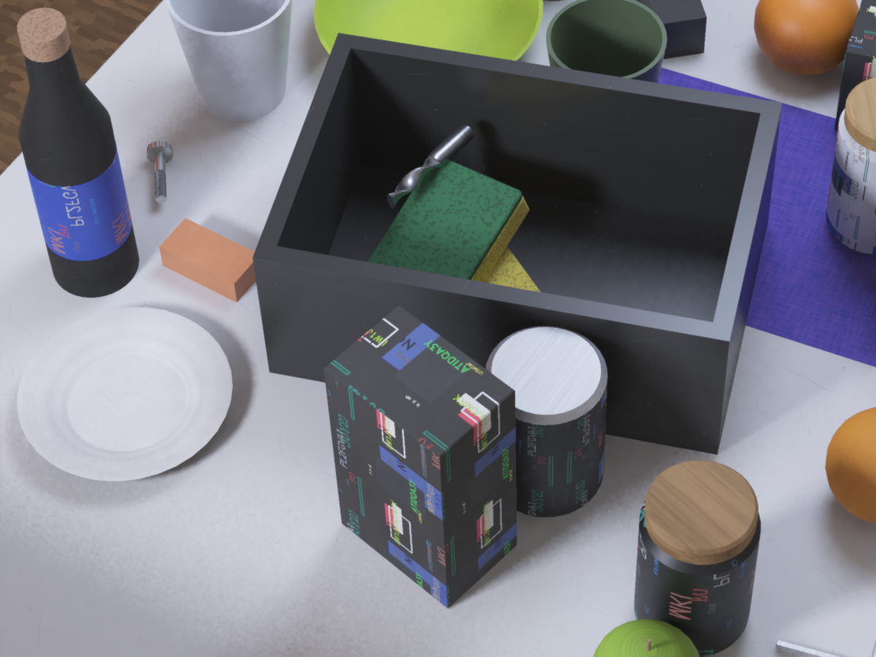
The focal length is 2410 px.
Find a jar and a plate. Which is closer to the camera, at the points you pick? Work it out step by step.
Jar: pixel (698, 552), depth ~ 136.1 cm
Plate: pixel (124, 393), depth ~ 158.3 cm
Compare the depths: 136.1 < 158.3
Closer: jar
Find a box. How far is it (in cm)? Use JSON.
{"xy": [424, 455], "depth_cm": 136.2}
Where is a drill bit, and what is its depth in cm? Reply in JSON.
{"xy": [432, 162], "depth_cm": 159.5}
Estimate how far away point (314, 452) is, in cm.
155.4
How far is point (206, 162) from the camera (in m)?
1.711
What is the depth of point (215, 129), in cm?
173.0
